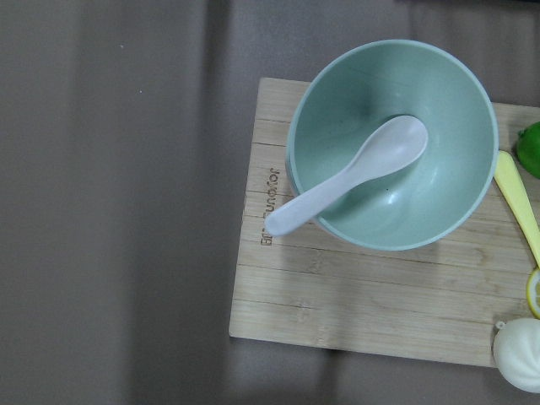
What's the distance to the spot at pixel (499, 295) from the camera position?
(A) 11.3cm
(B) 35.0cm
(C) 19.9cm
(B) 35.0cm
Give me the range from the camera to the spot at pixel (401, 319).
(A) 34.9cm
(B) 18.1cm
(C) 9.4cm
(A) 34.9cm
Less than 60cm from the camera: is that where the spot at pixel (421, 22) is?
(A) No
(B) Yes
(B) Yes
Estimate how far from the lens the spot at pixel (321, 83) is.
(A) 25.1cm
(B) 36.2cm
(A) 25.1cm
